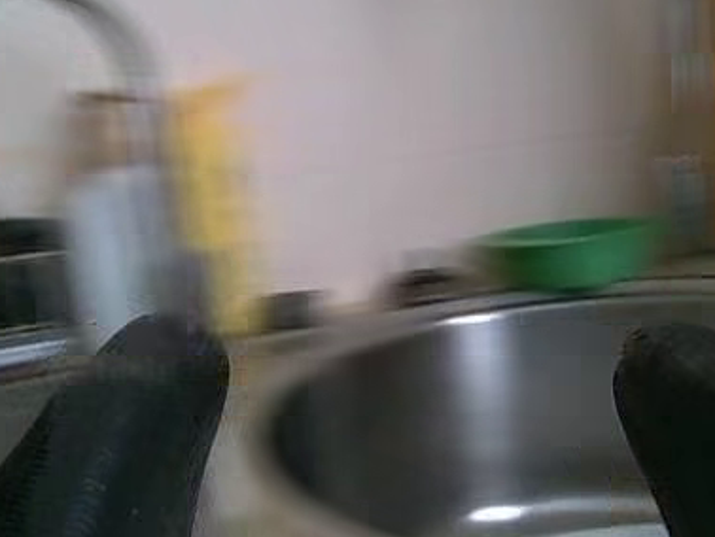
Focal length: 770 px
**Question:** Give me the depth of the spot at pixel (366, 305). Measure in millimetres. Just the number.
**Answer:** 641

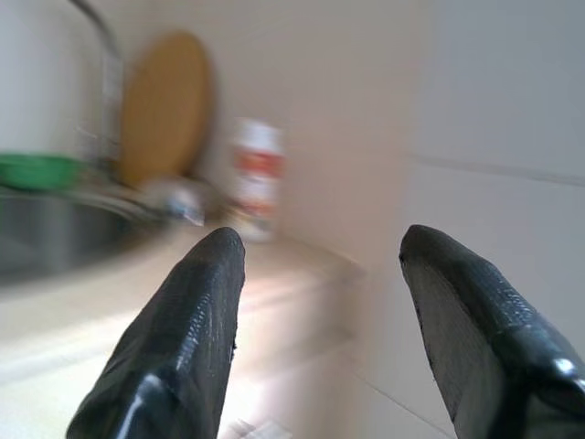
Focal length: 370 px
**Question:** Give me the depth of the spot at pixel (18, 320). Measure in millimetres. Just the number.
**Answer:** 206

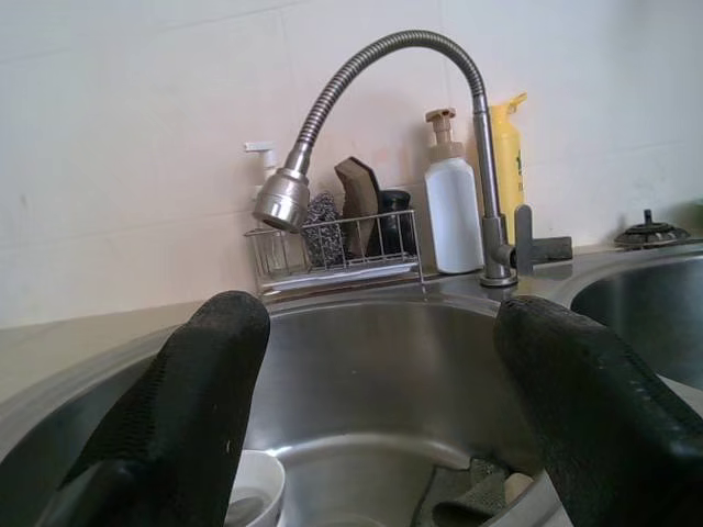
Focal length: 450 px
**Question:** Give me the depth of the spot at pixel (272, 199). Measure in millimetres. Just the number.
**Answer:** 327

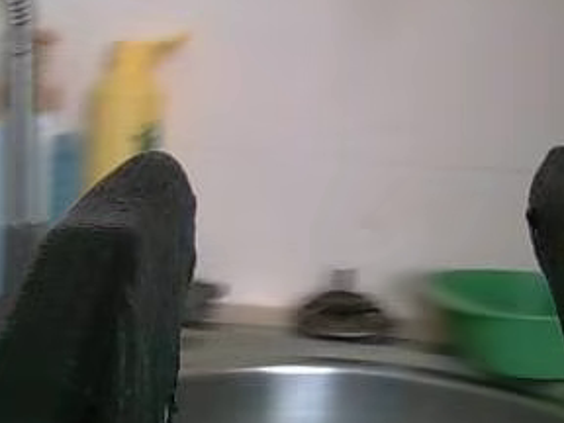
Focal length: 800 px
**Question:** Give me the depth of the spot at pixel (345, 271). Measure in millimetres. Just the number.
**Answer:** 605

